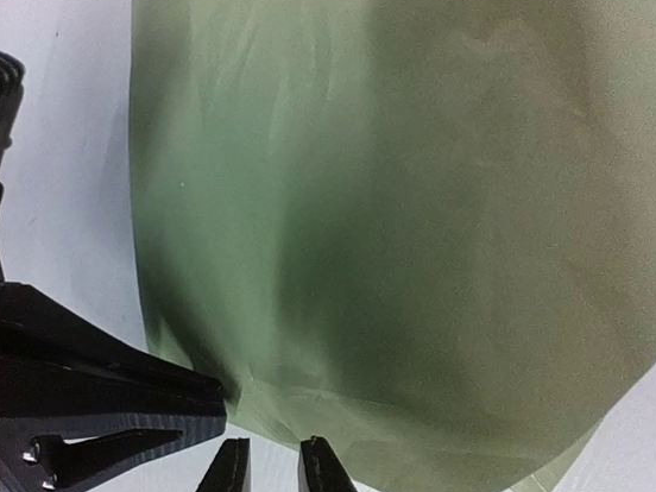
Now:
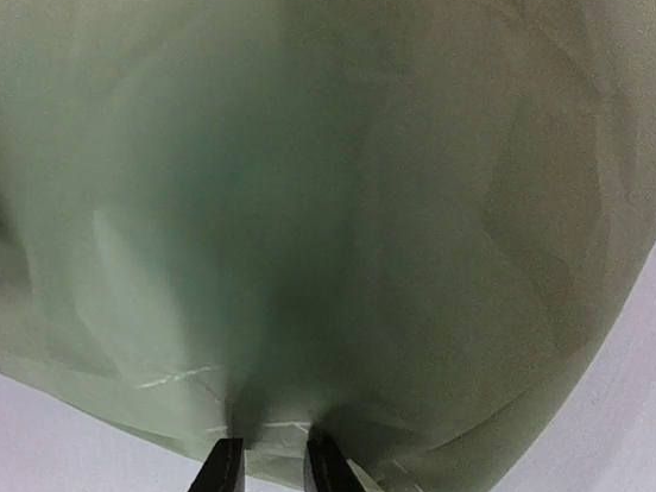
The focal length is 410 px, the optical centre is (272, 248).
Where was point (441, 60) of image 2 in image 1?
[544, 154]
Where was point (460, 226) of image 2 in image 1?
[555, 262]
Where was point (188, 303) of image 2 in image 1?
[362, 322]
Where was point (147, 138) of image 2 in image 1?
[335, 197]
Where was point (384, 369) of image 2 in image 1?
[505, 361]
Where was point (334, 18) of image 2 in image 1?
[478, 122]
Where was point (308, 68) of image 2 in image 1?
[461, 156]
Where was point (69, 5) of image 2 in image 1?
[244, 78]
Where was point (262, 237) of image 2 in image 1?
[426, 272]
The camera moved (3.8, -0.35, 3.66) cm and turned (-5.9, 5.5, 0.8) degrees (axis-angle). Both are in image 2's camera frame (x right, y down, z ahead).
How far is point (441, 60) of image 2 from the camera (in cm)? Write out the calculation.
In image 1: (544, 154)
Lens distortion: too large to triangulate
Depth by eye ≈ 6.9 cm
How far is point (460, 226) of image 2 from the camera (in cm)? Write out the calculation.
In image 1: (555, 262)
Lens distortion: too large to triangulate
Depth by eye ≈ 7.4 cm
